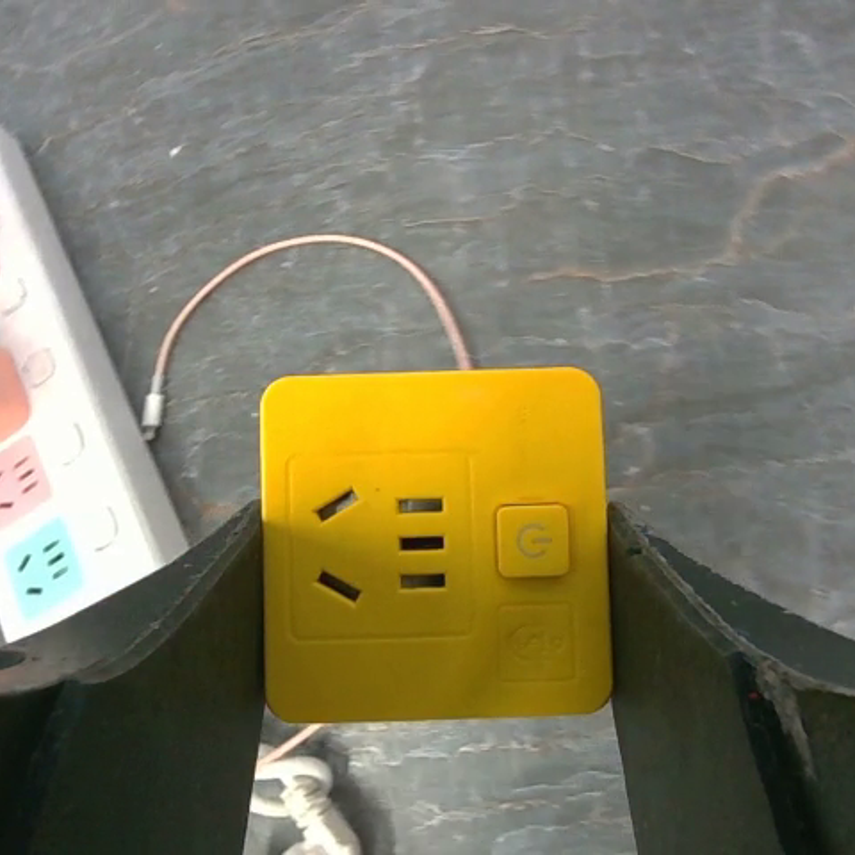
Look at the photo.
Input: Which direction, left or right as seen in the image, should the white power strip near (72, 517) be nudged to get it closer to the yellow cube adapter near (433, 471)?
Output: right
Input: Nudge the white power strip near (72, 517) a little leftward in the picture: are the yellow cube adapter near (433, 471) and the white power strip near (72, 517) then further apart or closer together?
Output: further apart
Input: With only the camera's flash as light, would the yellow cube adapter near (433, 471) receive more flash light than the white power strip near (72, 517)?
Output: yes
